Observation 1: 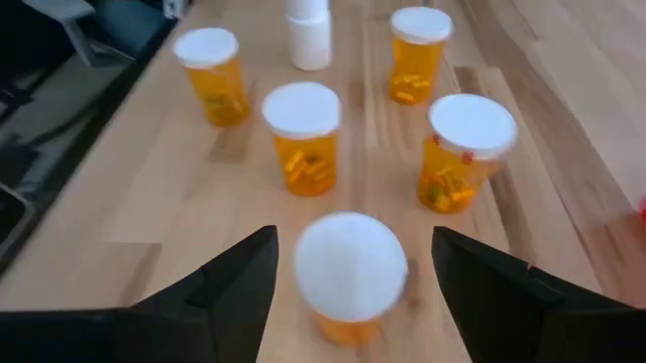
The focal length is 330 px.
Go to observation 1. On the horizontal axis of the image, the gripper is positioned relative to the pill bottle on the left.
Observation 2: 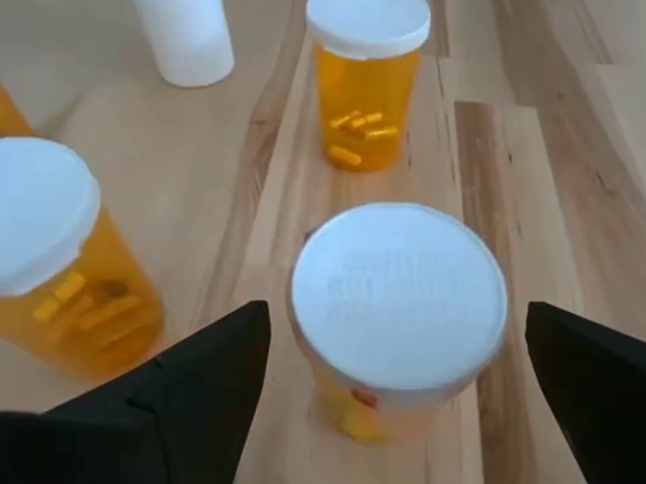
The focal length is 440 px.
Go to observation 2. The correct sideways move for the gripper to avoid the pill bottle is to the right.
